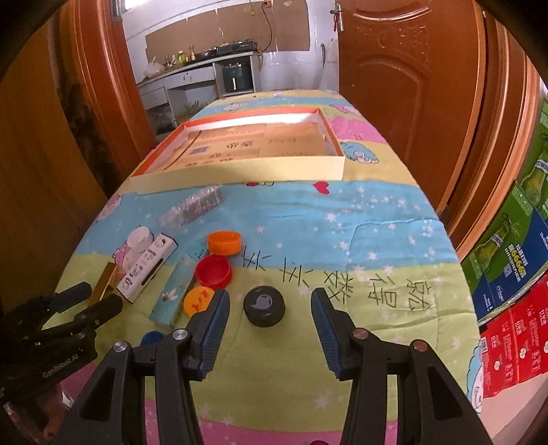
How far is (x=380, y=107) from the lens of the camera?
2.155 feet

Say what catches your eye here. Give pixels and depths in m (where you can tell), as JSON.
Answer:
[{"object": "black gas hob", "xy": [236, 46]}, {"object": "carved reddish-brown wooden door", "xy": [404, 79]}, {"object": "grey kitchen counter", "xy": [177, 77], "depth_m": 1.309}]

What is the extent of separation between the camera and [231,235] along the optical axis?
7.37 inches

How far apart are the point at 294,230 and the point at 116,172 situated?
38.7 centimetres

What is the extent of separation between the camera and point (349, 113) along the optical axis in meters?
0.42

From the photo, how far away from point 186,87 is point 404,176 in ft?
7.38

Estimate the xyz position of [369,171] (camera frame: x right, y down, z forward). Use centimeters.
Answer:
(13.3, -9.2, 25.4)

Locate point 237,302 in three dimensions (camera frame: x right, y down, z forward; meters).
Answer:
(-0.027, 0.050, 0.156)

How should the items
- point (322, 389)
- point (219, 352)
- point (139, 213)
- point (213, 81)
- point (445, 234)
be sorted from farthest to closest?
point (213, 81) → point (139, 213) → point (445, 234) → point (219, 352) → point (322, 389)

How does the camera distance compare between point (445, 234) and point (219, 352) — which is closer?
point (219, 352)

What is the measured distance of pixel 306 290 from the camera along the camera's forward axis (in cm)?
15.7

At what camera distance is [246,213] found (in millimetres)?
219

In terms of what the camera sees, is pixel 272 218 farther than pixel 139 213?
No

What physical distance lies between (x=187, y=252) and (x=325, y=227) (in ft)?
0.43

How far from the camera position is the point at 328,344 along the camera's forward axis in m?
0.08

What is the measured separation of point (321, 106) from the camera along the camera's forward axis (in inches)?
18.31

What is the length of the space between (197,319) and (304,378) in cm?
8.2

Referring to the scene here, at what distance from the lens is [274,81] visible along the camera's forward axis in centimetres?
173.8
